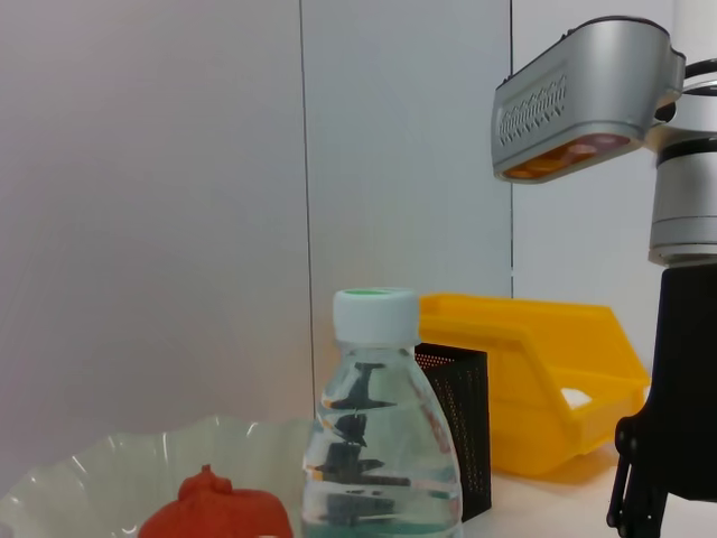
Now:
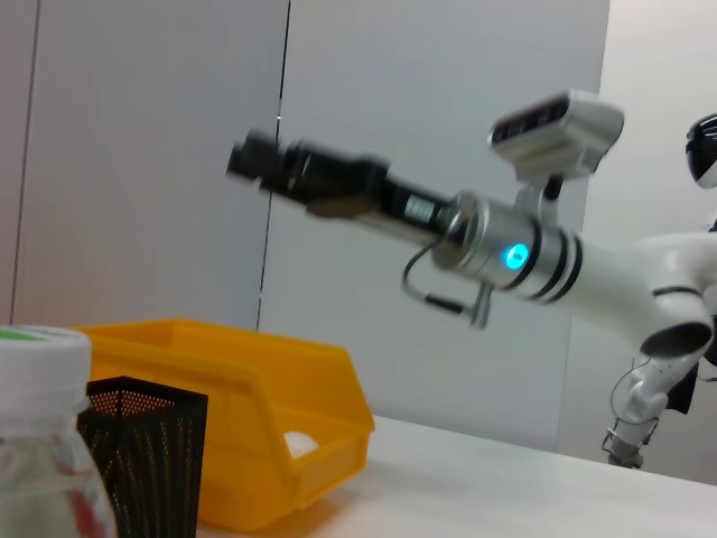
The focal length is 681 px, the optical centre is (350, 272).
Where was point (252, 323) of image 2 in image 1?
[507, 294]
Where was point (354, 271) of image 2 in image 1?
[608, 233]
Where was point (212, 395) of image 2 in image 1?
[489, 351]
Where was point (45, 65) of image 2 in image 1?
[314, 88]
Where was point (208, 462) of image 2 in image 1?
[491, 414]
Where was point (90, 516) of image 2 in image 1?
[434, 421]
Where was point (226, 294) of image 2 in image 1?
[480, 268]
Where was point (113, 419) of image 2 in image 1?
hidden
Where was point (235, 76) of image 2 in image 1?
[468, 62]
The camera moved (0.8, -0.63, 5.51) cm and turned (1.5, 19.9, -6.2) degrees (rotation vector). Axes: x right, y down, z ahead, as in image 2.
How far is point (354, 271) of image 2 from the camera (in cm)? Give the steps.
Same point in image 1: (608, 233)
Lens distortion: small
Corrected for the turn = (608, 233) rotated by (-1.5, -19.9, 6.2) degrees = (362, 267)
Parallax in x = 362 − 354 = 8 px, too small to triangulate
Estimated depth ≈ 88.6 cm
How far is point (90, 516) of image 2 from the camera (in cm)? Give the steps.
Same point in image 1: (434, 421)
Lens distortion: small
Corrected for the turn = (434, 421) rotated by (-1.5, -19.9, 6.2) degrees = (176, 439)
Parallax in x = 176 − 90 = 86 px
Pixels from centre = 176 − 350 = -174 px
Depth = (focal length × move right − pixels from centre × move ahead) ÷ parallax = (681 × 0.8 − (-174) × 5.51) ÷ 86 = (544.8 − (-958.74)) ÷ 86 = 1503.54 ÷ 86 = 17.5 cm
